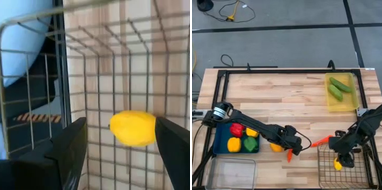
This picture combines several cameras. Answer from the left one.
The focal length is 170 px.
Alignment to the lemon located at [132, 127], two components please: lateral and vertical. I need it in inches.

0.9 right and 2.2 down

Give the along-axis distance from the fingertip plane to the lemon located at [132, 127]. I need it in inches. Just the number.

3.5

